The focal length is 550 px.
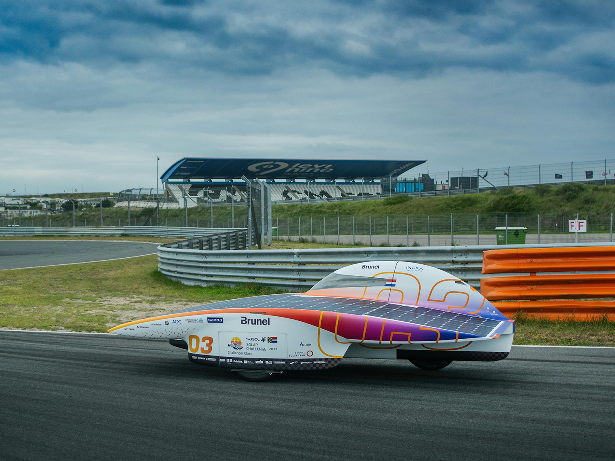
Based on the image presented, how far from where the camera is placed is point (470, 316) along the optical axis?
5506mm

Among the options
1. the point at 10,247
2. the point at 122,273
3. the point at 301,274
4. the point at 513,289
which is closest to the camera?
the point at 513,289

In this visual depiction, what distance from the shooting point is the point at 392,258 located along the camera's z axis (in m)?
11.2

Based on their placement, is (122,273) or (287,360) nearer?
(287,360)

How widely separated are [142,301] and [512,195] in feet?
124

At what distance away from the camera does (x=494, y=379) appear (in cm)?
519

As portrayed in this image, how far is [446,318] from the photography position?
17.5 ft

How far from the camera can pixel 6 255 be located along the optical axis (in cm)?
2676

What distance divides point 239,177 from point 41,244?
36.9 metres

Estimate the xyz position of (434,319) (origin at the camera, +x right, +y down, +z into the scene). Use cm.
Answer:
(122, 86, 525)

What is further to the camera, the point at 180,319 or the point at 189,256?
the point at 189,256

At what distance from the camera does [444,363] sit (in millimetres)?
5608

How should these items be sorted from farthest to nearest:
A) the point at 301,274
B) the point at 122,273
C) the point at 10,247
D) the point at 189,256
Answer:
the point at 10,247 > the point at 122,273 > the point at 189,256 > the point at 301,274

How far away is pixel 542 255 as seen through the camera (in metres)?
8.40

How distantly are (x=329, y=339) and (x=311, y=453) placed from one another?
1.69 meters

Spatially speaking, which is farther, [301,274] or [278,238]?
[278,238]

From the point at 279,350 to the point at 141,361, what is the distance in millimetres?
1911

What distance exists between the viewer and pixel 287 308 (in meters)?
5.44

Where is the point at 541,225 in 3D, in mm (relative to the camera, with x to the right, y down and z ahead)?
(14494, -322, 33254)

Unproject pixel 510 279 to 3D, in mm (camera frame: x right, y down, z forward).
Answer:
(3219, 775, 8552)

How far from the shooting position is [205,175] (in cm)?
7059

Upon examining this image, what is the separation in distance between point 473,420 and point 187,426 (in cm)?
212

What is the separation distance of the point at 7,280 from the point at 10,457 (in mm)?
14298
